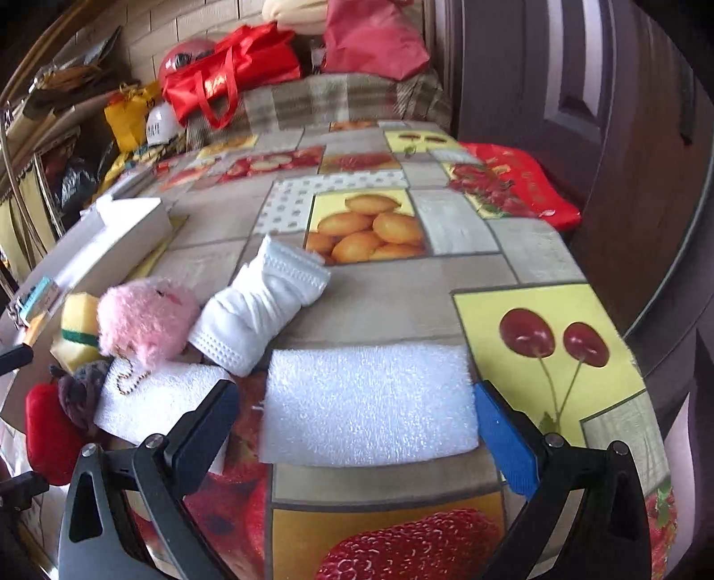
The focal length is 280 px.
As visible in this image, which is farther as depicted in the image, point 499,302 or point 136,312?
point 499,302

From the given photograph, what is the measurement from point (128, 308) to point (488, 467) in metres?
0.191

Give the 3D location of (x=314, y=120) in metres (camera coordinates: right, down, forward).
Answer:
(-0.101, -0.471, 0.596)

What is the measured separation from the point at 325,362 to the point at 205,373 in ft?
0.196

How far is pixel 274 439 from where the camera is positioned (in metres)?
0.103

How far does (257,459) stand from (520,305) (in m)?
0.179

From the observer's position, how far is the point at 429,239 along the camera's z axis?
8.29 inches

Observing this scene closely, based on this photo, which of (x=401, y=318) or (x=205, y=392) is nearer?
(x=205, y=392)

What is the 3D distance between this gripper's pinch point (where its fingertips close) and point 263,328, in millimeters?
56

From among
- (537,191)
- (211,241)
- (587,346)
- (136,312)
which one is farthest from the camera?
(537,191)

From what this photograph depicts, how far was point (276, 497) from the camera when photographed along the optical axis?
9.6 centimetres

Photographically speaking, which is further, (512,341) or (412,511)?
(512,341)

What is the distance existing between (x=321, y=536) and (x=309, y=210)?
260 mm

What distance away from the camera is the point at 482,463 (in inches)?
3.90

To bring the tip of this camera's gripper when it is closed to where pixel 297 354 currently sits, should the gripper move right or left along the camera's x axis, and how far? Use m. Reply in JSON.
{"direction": "left", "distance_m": 0.027}

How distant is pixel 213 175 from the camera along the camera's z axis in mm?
376

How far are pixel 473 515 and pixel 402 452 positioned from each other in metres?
0.048

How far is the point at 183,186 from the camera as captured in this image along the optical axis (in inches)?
14.51

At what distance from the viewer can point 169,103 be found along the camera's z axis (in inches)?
22.52

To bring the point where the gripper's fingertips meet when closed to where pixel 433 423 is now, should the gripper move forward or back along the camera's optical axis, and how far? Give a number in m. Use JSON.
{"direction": "back", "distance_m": 0.031}

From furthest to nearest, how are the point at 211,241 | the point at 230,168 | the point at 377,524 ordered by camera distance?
the point at 230,168 → the point at 211,241 → the point at 377,524

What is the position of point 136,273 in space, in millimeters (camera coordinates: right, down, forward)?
(-224, -30, 218)

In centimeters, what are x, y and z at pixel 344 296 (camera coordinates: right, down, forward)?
(-0.6, -0.4, 17.8)

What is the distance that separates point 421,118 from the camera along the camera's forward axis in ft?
1.810

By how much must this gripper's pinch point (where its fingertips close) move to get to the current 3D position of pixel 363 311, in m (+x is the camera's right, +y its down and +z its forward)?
(0.005, -0.031, 0.039)

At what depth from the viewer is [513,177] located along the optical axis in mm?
497

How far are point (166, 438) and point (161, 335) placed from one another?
0.068m
